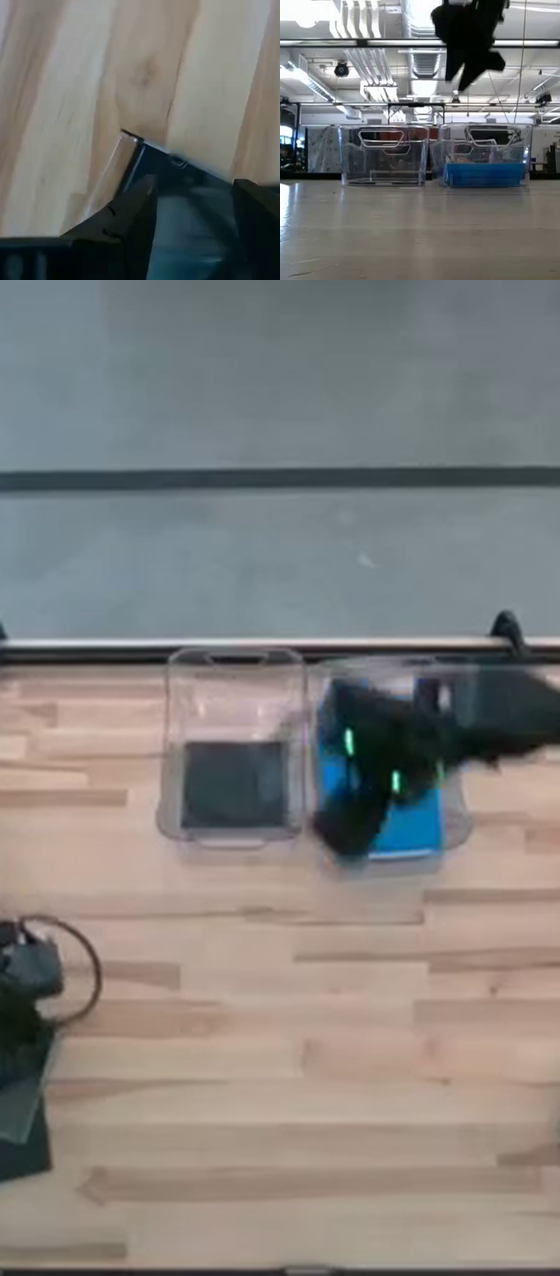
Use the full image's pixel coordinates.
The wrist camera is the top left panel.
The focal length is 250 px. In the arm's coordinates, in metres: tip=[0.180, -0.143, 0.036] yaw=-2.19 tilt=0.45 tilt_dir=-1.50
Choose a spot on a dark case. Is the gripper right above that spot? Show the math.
Dark case: pixel (186, 194)
Spot straight below the gripper: (162, 168)
Offset right in the picture: about 0.016 m
Offset up in the picture: about -0.017 m
Picture right, in the arm's axes = (cos(yaw), sin(yaw)) = (cos(-2.19), sin(-2.19)) = (-0.580, -0.814)
Picture up, in the arm's axes = (-sin(yaw), cos(yaw)) = (0.814, -0.580)
Move = offset right * picture right + offset up * picture up = 0.016 * (-0.580, -0.814) + (-0.017) * (0.814, -0.580) = (-0.023, -0.003) m
New position = tip + move = (0.180, -0.143) + (-0.023, -0.003) = (0.157, -0.146) m
Distance to move = sqrt((-0.023)^2 + (-0.003)^2) = 0.023 m
Lined up (within 0.02 m)? 0.023 >= 0.02, so no
